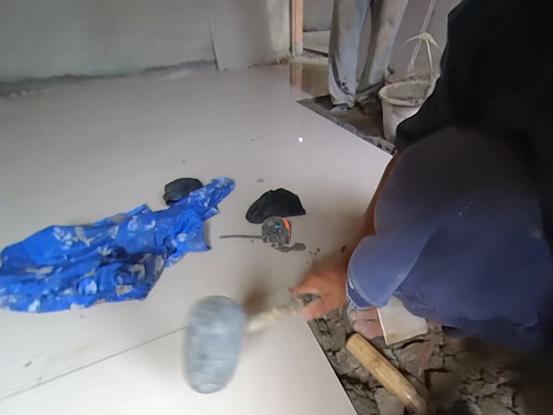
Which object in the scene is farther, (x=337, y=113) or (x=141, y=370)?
(x=337, y=113)

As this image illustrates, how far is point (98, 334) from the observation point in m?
0.468

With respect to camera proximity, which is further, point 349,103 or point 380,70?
point 349,103

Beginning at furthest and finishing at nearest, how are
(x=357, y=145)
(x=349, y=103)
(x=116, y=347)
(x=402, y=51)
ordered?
(x=349, y=103) → (x=402, y=51) → (x=357, y=145) → (x=116, y=347)

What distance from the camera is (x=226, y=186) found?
83.5 centimetres

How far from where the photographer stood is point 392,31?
117.6 cm

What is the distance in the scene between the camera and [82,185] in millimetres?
976

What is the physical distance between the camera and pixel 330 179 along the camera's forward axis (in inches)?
42.67

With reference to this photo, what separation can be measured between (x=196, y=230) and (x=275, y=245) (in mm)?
190

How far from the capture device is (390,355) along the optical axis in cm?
47.2

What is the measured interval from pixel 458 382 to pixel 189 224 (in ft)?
1.976

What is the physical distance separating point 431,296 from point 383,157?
2.851 feet

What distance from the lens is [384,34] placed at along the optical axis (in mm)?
1171

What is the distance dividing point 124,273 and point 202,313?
0.356 m

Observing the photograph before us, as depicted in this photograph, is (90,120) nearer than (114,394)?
No

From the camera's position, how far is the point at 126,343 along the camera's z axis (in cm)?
45.9

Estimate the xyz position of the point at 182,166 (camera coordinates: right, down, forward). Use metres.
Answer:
(-0.358, -0.157, 1.008)

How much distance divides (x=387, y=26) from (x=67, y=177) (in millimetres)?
1450

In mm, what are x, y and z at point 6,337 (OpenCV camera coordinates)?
(-496, 239, 485)

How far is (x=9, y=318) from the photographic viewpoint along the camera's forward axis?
0.514 m

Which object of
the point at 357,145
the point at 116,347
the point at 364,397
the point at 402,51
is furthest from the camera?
the point at 402,51

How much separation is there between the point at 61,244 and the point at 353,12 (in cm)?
134.9

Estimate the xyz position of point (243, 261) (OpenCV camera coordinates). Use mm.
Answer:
(-74, 124, 600)
